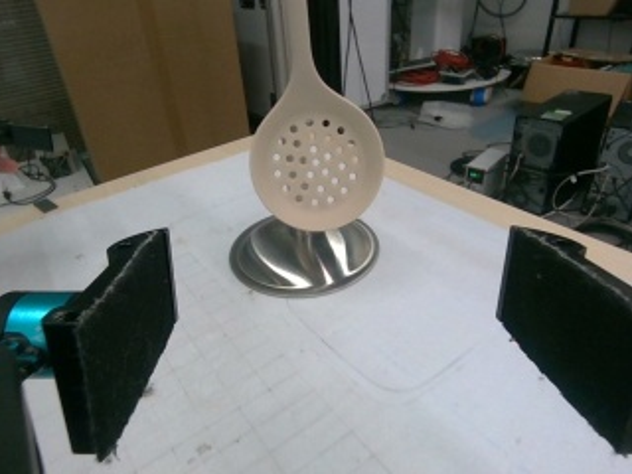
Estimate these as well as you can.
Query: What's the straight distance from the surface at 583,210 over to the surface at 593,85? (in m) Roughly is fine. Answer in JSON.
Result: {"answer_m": 1.0}
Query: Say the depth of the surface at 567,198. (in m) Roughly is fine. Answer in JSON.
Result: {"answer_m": 1.7}
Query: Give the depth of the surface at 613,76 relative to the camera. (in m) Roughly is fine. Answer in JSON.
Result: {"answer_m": 2.2}
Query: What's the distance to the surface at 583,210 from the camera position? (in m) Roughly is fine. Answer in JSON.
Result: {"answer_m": 1.6}
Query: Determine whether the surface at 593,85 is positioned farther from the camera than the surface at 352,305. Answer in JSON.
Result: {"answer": true}
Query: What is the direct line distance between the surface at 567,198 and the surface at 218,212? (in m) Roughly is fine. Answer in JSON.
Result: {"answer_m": 1.6}
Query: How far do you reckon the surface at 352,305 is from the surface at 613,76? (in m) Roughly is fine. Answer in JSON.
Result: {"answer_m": 2.5}
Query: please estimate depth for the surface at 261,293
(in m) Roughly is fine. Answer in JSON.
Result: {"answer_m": 0.4}
